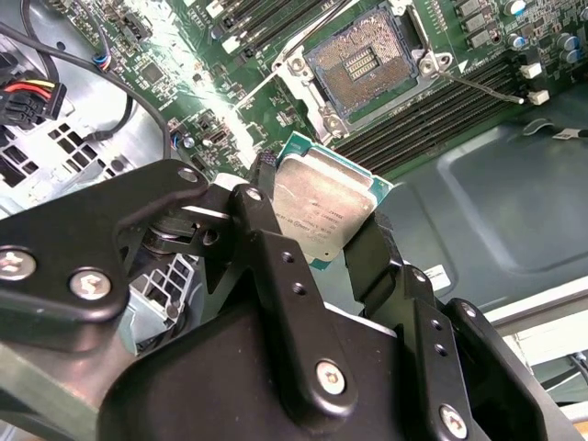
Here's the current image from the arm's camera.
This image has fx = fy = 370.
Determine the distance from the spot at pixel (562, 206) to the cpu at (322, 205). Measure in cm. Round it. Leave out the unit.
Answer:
14
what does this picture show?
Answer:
A black robotic gripper holding a processor near an open socket on a green motherboard.
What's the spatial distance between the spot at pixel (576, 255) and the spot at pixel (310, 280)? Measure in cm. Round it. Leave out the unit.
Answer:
15
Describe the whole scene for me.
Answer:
A black multi-fingered gripper holds a CPU with a metal lid over an open computer chassis. Behind it is a green motherboard with an open CPU socket and rows of long dark slots. Some cables and a connector with red and yellow wires sit at the left.
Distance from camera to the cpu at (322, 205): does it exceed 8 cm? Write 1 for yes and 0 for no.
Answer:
1
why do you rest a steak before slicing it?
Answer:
Resting lets the juices settle so less runs out when you cut it.
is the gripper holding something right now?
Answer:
Yes, a square metal-topped chip.
